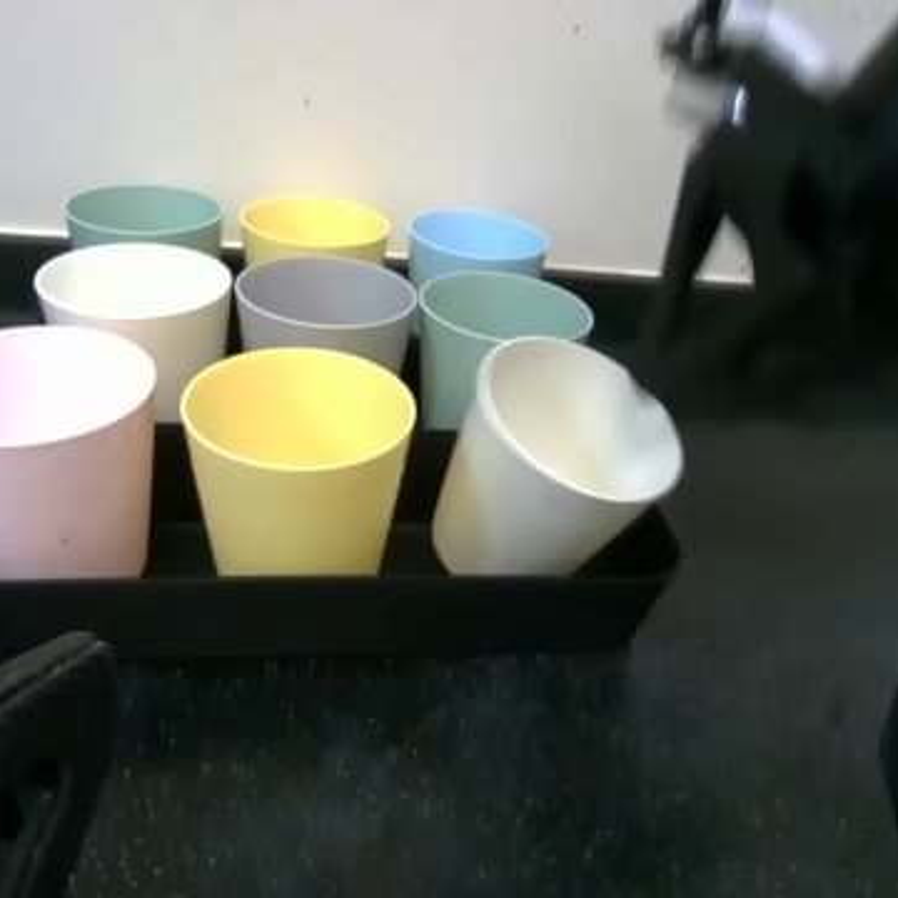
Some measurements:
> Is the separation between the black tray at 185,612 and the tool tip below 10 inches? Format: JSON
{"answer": true}
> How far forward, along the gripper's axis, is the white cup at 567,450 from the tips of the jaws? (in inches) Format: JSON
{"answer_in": 7.9}
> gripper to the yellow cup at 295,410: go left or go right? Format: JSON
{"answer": "left"}
